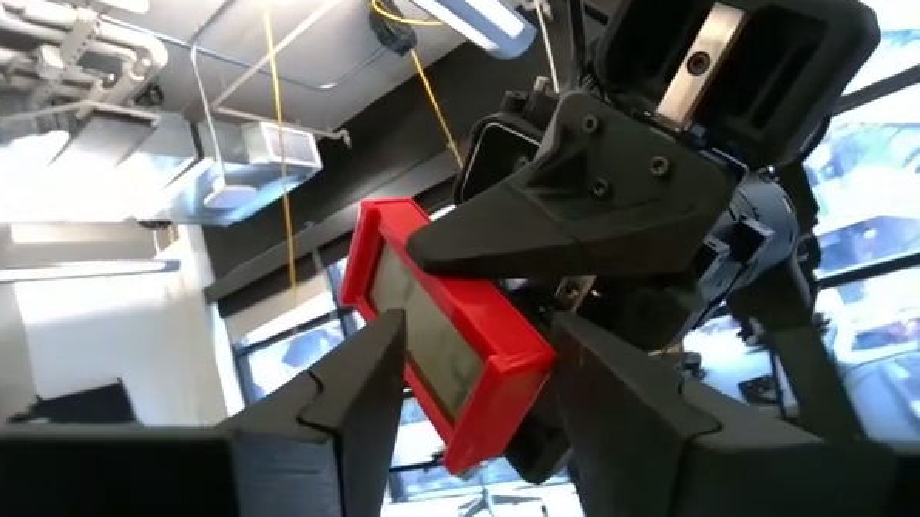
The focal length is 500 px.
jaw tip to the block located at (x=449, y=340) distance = 0.7cm
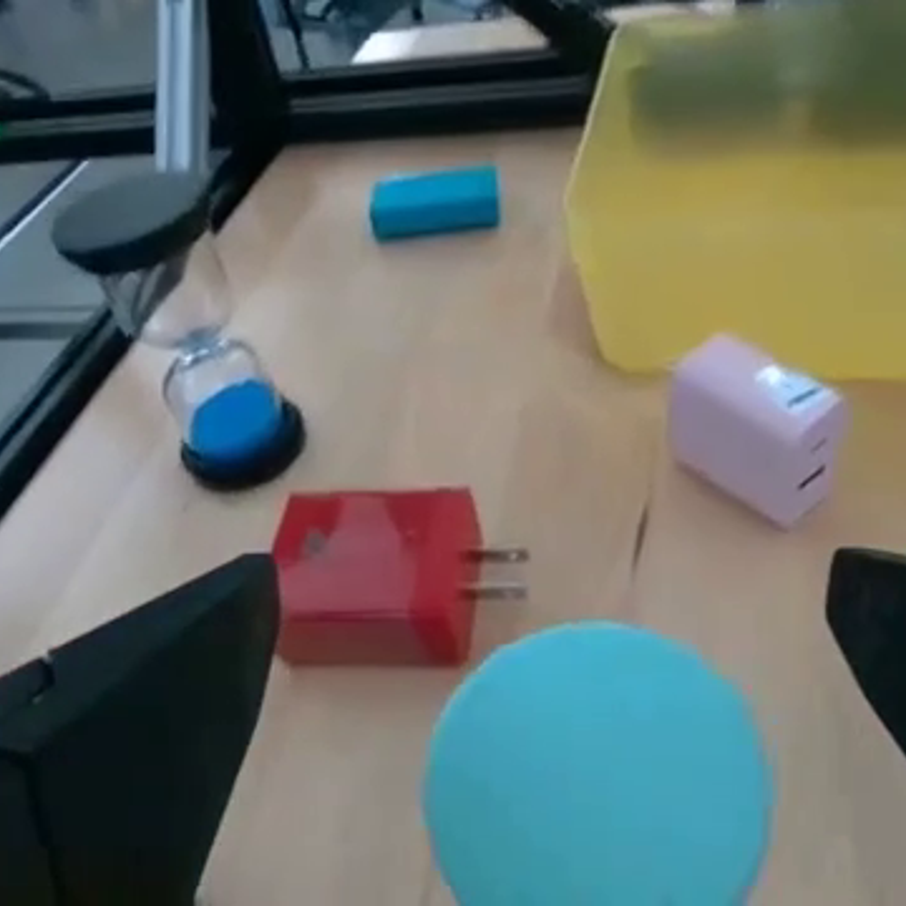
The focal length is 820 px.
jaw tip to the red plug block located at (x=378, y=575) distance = 11.9cm
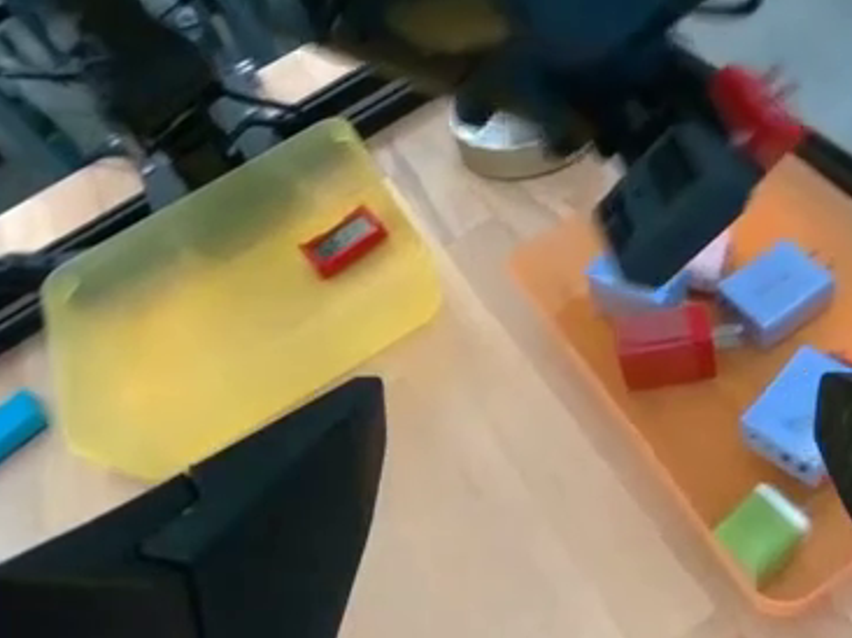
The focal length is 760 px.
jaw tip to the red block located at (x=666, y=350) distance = 33.1cm
